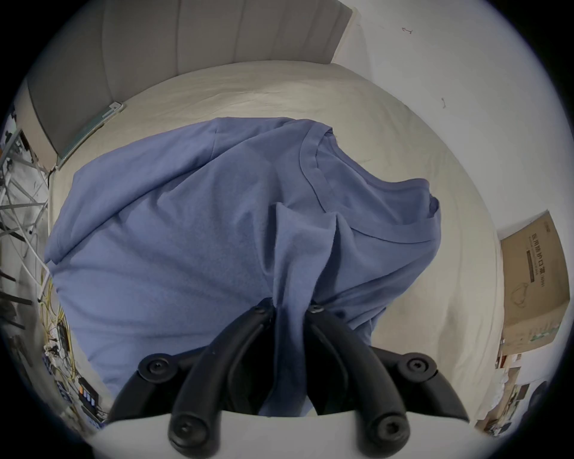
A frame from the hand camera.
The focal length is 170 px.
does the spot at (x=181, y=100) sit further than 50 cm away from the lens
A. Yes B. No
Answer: B.
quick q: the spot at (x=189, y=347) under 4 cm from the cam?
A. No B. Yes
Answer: A.
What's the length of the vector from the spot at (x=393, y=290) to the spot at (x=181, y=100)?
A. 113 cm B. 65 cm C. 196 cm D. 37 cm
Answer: D.
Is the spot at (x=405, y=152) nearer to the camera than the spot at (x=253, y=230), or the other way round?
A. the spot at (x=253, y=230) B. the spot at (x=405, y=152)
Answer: A.
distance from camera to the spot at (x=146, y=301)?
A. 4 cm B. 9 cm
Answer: B.
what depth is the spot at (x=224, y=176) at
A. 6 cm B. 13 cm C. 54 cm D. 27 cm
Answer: B.
